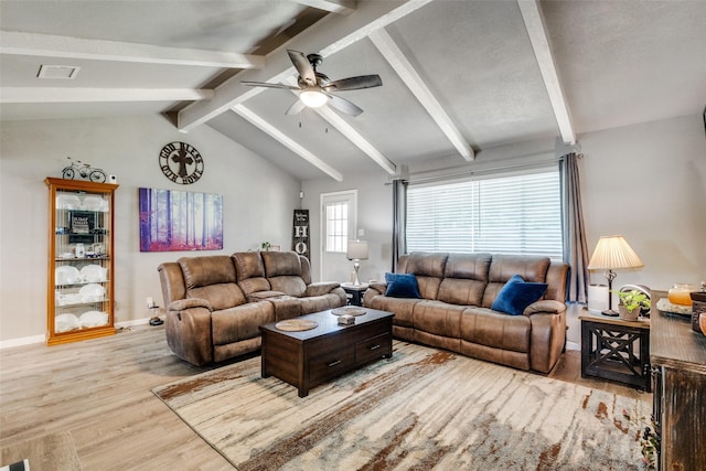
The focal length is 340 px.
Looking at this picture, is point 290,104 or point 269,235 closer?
point 290,104

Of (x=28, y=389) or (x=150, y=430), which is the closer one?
(x=150, y=430)

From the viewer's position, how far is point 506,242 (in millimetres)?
4598

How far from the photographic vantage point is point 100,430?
225 cm

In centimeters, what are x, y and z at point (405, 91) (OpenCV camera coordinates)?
(60, -166, 388)

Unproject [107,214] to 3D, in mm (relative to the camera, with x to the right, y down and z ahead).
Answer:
(-3267, -279, 4512)

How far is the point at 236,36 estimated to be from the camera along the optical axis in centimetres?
320

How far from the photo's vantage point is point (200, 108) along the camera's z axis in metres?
4.86

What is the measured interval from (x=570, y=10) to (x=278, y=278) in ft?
13.4

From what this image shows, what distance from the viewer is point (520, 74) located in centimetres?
331

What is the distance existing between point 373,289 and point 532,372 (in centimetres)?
204

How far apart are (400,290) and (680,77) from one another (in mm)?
3378

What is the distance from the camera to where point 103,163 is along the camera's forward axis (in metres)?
4.68

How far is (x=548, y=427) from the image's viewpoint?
7.42 ft

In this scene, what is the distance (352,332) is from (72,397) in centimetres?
230

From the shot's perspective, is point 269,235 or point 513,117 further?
point 269,235

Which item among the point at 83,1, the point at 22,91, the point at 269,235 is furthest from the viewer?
the point at 269,235

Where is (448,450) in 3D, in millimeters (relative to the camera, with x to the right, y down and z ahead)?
(570, 1284, 2023)

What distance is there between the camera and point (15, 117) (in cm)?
396

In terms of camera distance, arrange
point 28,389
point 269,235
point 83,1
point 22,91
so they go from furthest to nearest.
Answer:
point 269,235
point 22,91
point 28,389
point 83,1

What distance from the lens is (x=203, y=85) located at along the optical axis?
4395 mm

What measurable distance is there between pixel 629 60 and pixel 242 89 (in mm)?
3908

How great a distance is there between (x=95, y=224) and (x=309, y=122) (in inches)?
126
